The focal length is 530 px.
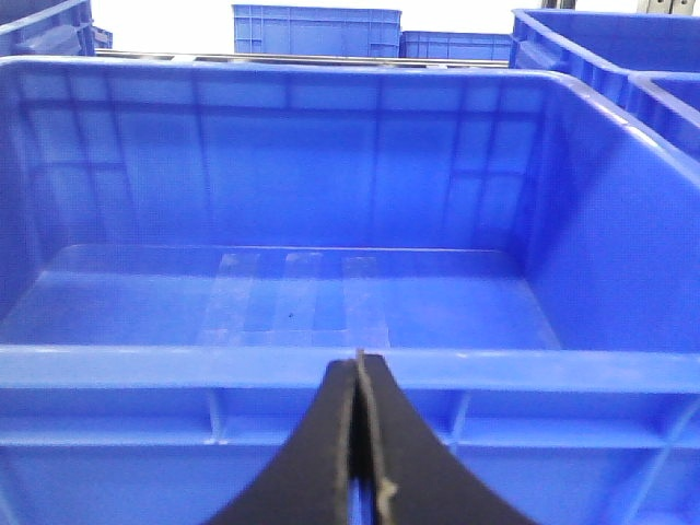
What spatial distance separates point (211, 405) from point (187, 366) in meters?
0.022

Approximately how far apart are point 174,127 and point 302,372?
31.5 cm

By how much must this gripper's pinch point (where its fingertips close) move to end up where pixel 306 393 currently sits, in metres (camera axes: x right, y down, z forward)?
(-0.015, 0.011, 0.044)

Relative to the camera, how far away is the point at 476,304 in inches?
16.21

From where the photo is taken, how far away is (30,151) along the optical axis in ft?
1.322

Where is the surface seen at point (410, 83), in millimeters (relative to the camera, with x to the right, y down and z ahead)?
(41, -123, 393)

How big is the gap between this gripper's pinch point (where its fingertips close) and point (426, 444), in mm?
39

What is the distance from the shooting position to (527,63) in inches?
22.71

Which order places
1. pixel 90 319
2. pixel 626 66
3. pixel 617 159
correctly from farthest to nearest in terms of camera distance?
pixel 626 66 → pixel 90 319 → pixel 617 159

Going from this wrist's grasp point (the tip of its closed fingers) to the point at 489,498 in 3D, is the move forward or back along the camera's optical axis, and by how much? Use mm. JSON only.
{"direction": "back", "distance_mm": 51}

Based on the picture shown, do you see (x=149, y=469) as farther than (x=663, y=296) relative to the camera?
No

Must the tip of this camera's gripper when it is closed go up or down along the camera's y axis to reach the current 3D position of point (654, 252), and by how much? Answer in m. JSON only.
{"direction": "up", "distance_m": 0.031}

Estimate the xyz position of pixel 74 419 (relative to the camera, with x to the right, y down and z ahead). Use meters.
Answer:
(-0.086, 0.052, 0.167)

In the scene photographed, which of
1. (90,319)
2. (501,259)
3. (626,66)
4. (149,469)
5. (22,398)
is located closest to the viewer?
(22,398)

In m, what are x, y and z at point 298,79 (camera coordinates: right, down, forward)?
(-0.041, -0.125, 0.390)

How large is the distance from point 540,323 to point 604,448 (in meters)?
0.224

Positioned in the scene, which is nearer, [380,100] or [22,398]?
[22,398]

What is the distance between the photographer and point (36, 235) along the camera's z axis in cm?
42.0

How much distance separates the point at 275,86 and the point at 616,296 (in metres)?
0.268

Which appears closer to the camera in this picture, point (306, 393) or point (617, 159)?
point (306, 393)

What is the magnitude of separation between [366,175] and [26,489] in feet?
1.014

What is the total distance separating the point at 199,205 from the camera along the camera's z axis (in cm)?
44.1

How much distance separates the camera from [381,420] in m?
0.086

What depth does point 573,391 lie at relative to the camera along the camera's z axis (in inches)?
5.70

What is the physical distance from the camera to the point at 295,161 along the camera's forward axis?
42.3 centimetres

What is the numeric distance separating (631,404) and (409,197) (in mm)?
294

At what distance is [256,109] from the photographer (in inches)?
15.77
